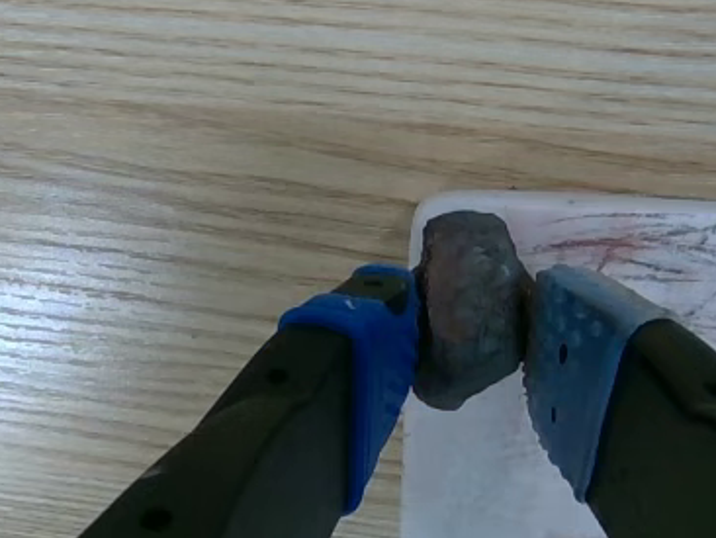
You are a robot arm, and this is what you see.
<question>Is distance camera to the mineral near [468, 296] smaller than 7 cm?</question>
<answer>no</answer>
<question>Let me know the depth of the bare desk near [145, 40].</question>
<answer>approximately 12.4 cm</answer>
<question>I want to know how far the spot at [703, 353] is from the camera.</question>
<answer>approximately 10.1 cm</answer>
<question>What's the camera depth reading for the spot at [100, 503]?</question>
<answer>approximately 15.9 cm</answer>
<question>What's the depth to the streak plate near [675, 296]?</question>
<answer>approximately 11.6 cm</answer>
<question>From where this photo was taken, how far away is the spot at [325, 32]?</question>
<answer>approximately 11.9 cm</answer>
<question>the depth at the spot at [141, 45]?</question>
<answer>approximately 12.4 cm</answer>
<question>What's the distance from my viewpoint to the spot at [423, 492]?</question>
<answer>approximately 13.4 cm</answer>
